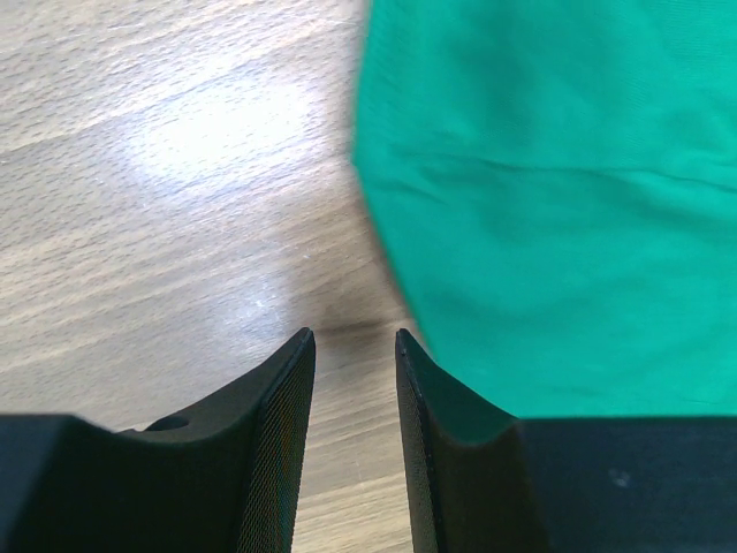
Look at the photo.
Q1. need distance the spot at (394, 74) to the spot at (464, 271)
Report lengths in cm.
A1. 6.6 cm

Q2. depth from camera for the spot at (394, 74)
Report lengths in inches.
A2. 5.2 in

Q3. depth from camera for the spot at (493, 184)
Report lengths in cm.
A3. 14.3 cm

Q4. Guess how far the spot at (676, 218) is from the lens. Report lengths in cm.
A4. 14.7 cm

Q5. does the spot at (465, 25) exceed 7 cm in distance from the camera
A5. yes

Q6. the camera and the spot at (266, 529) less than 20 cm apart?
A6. yes

